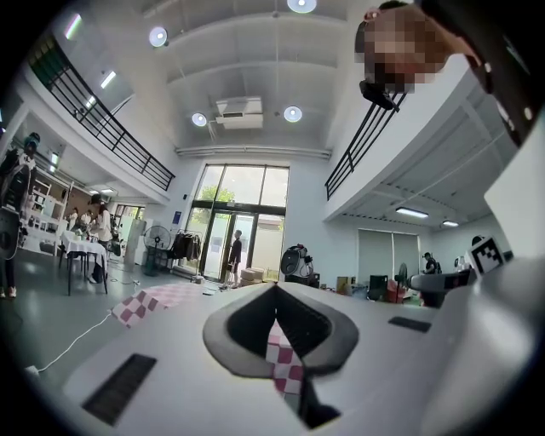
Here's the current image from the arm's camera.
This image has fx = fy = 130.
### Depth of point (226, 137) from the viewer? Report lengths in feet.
15.3 feet

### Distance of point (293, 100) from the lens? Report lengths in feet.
10.7 feet

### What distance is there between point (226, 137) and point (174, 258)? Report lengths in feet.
16.4 feet

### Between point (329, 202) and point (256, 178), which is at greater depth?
point (256, 178)

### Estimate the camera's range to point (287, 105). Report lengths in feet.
11.3 feet

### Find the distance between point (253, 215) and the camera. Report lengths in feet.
13.9 feet

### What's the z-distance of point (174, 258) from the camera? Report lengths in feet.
11.3 feet

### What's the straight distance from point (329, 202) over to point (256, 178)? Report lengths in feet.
8.9 feet

